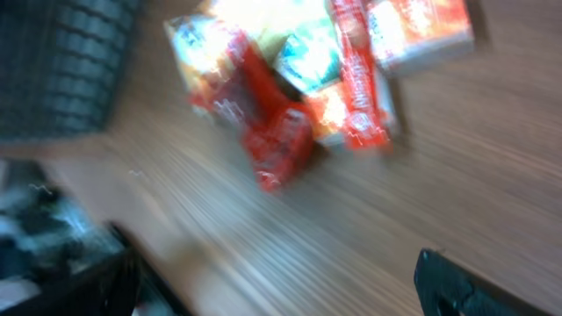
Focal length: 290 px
Prompt: For alignment with the red packet at column 363, row 130, what lateral step should the arm take?
Response: To be in line with the red packet at column 363, row 130, the fingertips should slide 0.074 m to the right.

Prompt: What's the distance from my viewpoint to the red packet at column 363, row 130?
Response: The camera depth at the red packet at column 363, row 130 is 0.249 m.

